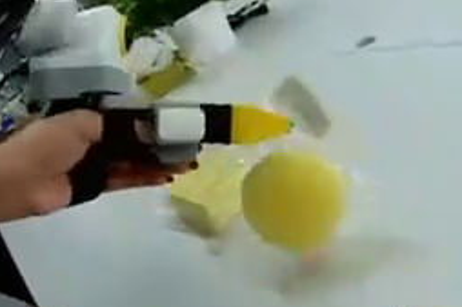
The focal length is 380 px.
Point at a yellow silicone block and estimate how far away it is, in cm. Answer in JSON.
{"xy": [206, 195], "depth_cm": 38.8}
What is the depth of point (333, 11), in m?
0.770
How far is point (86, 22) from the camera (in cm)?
23.6
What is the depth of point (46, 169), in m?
0.233
